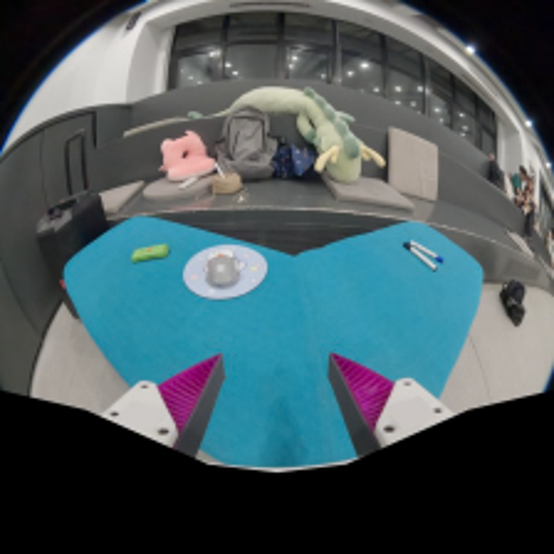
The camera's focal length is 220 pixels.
[request] Compute the depth of the spot at pixel <231, 399> in camera coordinates.
A) 0.14 m
B) 0.27 m
C) 0.07 m
D) 0.55 m
[reply] B
[request] How far is the spot at pixel <305, 199> from where the picture was taken?
A) 1.83 m
B) 0.91 m
[reply] B
[request] Say the depth of the spot at pixel <258, 374>.
A) 0.58 m
B) 0.31 m
[reply] B
[request] Any idea how far the spot at pixel <258, 374> is from the spot at pixel <241, 438>?
A) 0.38 m
B) 0.11 m
C) 0.16 m
D) 0.25 m
[reply] B
[request] What is the depth value of the spot at pixel <238, 436>?
A) 0.15 m
B) 0.23 m
[reply] B
[request] checking depth order, the spot at pixel <241, 438> or the spot at pixel <228, 310> nearer the camera?
A) the spot at pixel <228, 310>
B) the spot at pixel <241, 438>
[reply] B
